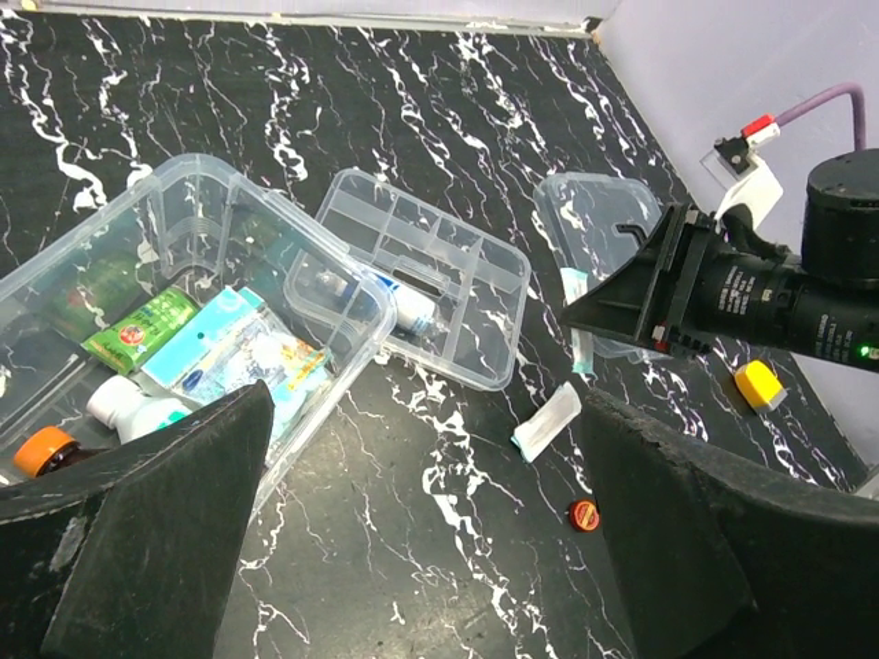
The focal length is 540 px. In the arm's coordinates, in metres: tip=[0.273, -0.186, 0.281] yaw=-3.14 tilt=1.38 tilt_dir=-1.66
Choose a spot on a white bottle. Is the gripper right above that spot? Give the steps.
White bottle: pixel (117, 404)
Spot straight below the gripper: (270, 527)
Error right in the picture: about -0.108 m
Error up in the picture: about 0.060 m
Picture right, in the arm's axes = (cos(yaw), sin(yaw)) = (cos(-3.14), sin(-3.14)) = (-1.000, -0.002)
Picture up, in the arm's axes = (-sin(yaw), cos(yaw)) = (0.002, -1.000)
Move = error right * picture right + error up * picture up = -0.108 * (-1.000, -0.002) + 0.060 * (0.002, -1.000) = (0.108, -0.060) m
New position = tip + move = (0.273, -0.186) + (0.108, -0.060) = (0.381, -0.246) m
Length of the move = sqrt(0.108^2 + (-0.060)^2) = 0.124 m
Lined up (within 0.02 m)? 0.124 >= 0.02, so no
